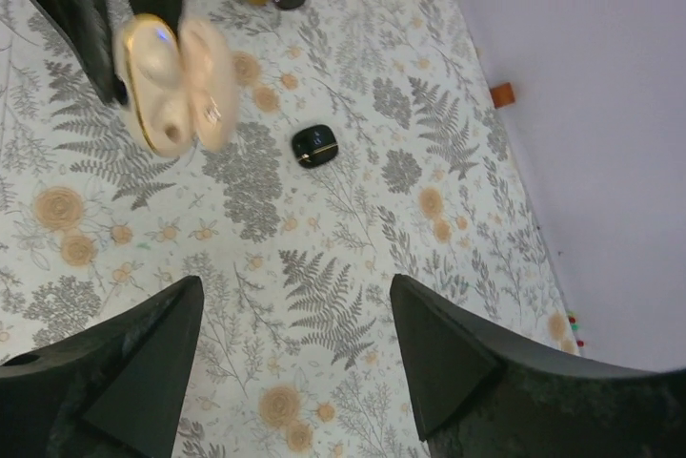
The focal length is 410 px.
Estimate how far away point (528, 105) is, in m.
0.590
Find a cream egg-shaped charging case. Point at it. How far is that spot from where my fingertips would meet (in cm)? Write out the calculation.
Where the fingertips would meet: pixel (296, 284), depth ≈ 14.9 cm
Cream egg-shaped charging case: pixel (174, 72), depth ≈ 16.0 cm
Ahead = object depth − fingertip depth = 16.0 − 14.9 = 1.1 cm
Right of the fingertips ≈ -4.7 cm
Down from the fingertips ≈ -8.1 cm
Total distance = √(ahead² + right² + down²) = √(1.1² + (-4.7)² + (-8.1)²) = 9.4 cm
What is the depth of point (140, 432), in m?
0.091
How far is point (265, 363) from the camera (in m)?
0.432
